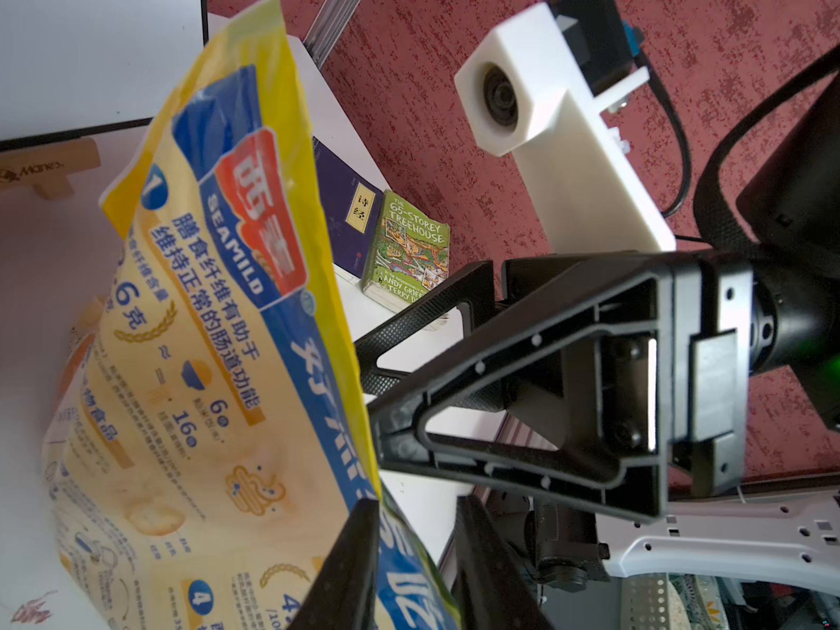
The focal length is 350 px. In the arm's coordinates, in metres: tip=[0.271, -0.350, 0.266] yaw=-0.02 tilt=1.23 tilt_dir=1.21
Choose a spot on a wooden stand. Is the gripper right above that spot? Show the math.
Wooden stand: pixel (38, 167)
Where the gripper would land: (391, 517)
Error right in the picture ≈ -0.163 m
Error up in the picture ≈ 0.199 m
Picture right, in the arm's axes = (cos(yaw), sin(yaw)) = (cos(-0.02), sin(-0.02)) = (1.000, -0.020)
Picture up, in the arm's axes = (-sin(yaw), cos(yaw)) = (0.020, 1.000)
Move = error right * picture right + error up * picture up = -0.163 * (1.000, -0.020) + 0.199 * (0.020, 1.000) = (-0.159, 0.202) m
Target = tip + move = (0.271, -0.350) + (-0.159, 0.202) = (0.112, -0.148) m
Distance to move = sqrt((-0.159)^2 + 0.202^2) = 0.257 m
Lined up (within 0.02 m)? 0.257 >= 0.02, so no
